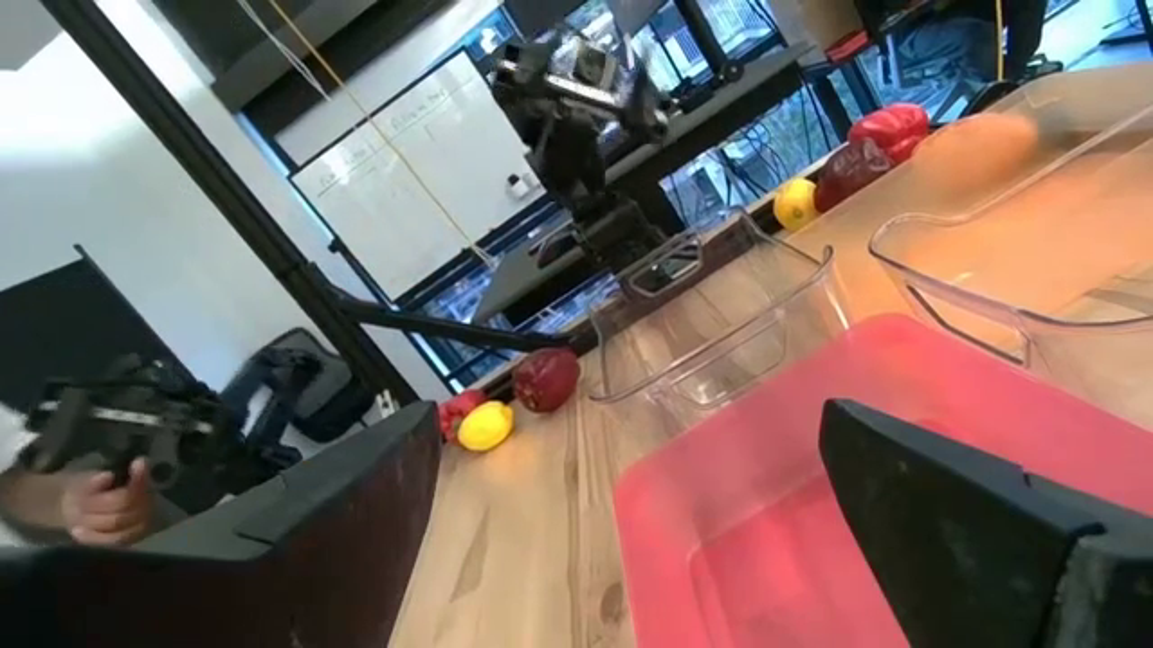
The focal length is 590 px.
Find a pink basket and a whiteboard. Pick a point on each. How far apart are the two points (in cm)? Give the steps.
Pink basket: at (746, 567), depth ≈ 32.1 cm
Whiteboard: at (373, 195), depth ≈ 321.9 cm
Gap in the image plane ≈ 152.7 cm
Depth gap = 321.9 - 32.1 = 289.8 cm
Straight-line distance = √(gap in the image plane² + depth gap²) = √(152.7² + 289.8²) = 327.6 cm
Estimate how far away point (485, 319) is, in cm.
111.8
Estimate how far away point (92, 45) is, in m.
0.585
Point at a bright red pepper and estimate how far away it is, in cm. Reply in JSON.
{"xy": [894, 126], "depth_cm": 63.2}
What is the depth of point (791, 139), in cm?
309.5
